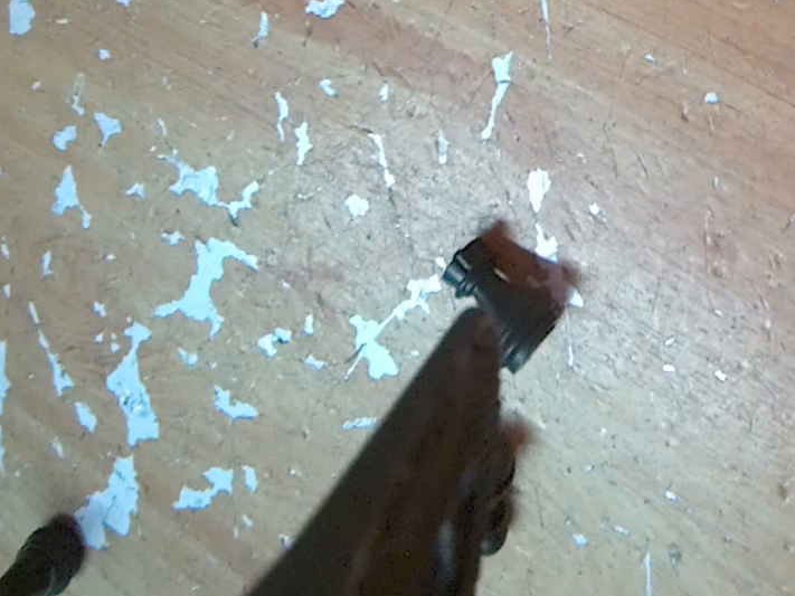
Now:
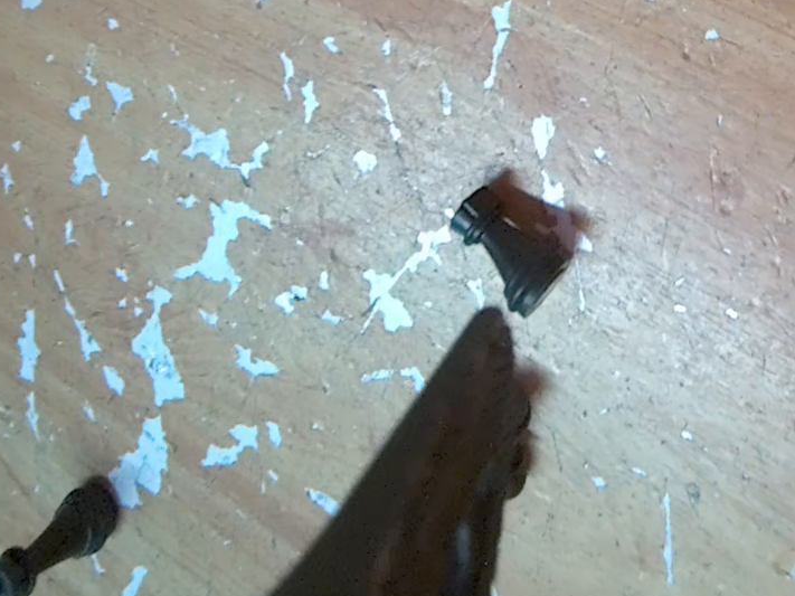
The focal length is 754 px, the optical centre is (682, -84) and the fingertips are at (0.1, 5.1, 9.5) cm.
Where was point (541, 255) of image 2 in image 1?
[532, 310]
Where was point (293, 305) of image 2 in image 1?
[276, 348]
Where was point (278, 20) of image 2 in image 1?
[275, 60]
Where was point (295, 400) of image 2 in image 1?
[274, 445]
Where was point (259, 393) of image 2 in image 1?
[237, 435]
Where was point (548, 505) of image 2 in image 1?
[527, 561]
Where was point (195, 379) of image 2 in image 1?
[170, 419]
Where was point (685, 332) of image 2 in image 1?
[673, 392]
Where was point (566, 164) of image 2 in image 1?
[560, 219]
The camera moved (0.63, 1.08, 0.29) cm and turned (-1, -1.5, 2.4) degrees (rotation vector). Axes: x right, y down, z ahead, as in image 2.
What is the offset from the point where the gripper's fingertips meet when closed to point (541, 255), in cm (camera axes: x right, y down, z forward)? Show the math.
In image 1: (532, 310)
Lens distortion: small, but non-square pixels can throw off triangulation
Estimated depth ~ 17.9 cm
Right of the camera ~ -3.4 cm
Down from the camera ~ 7.5 cm
From the fingertips = (right, down, depth) - fingertips = (-3.4, 7.5, 17.9) - (0.1, 5.1, 9.5) = (-3.5, 2.4, 8.4) cm
Would closing now pinch that exact spot? no
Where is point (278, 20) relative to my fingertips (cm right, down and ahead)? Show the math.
In image 1: (275, 60)
Lens distortion: small, but non-square pixels can throw off triangulation
Estimated depth ~ 20.5 cm
Right of the camera ~ -11.0 cm
Down from the camera ~ 2.6 cm
From the fingertips = (right, down, depth) - fingertips = (-11.0, 2.6, 20.5) - (0.1, 5.1, 9.5) = (-11.1, -2.5, 11.0) cm
Would closing now pinch that exact spot? no
